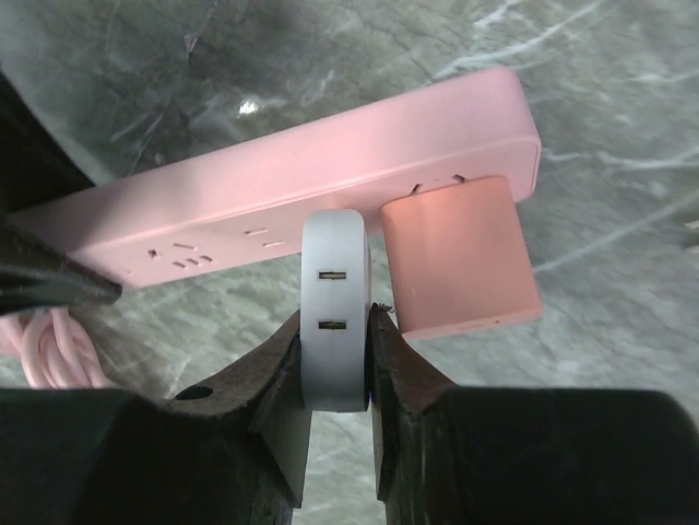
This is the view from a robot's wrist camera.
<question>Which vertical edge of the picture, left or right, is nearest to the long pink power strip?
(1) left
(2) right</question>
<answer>1</answer>
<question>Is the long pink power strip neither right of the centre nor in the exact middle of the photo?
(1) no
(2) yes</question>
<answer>2</answer>
